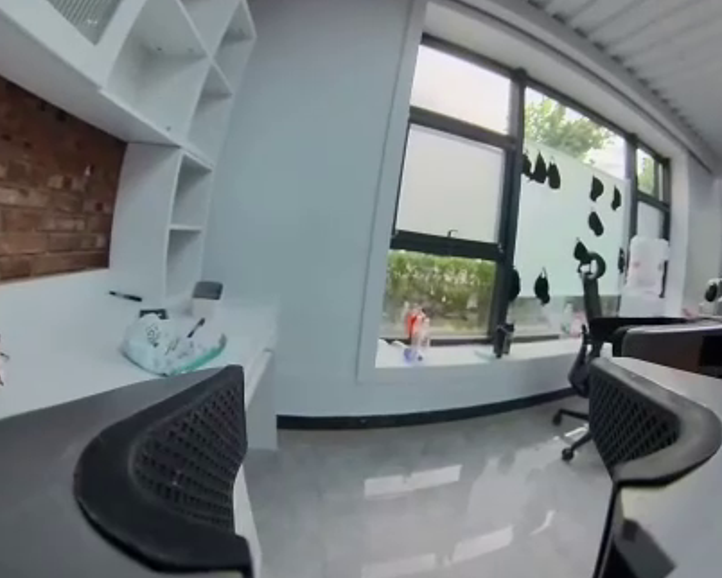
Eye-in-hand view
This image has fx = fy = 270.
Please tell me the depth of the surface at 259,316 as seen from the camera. 93.0 centimeters
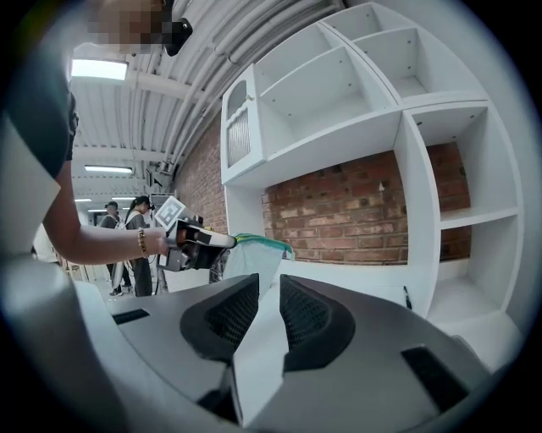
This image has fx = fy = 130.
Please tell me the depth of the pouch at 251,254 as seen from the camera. 26.8 centimeters
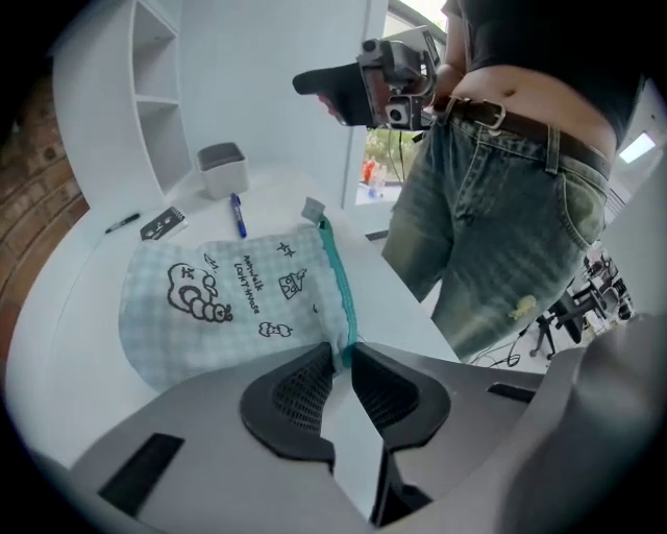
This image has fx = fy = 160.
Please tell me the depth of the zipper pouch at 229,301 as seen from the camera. 11.4 centimeters
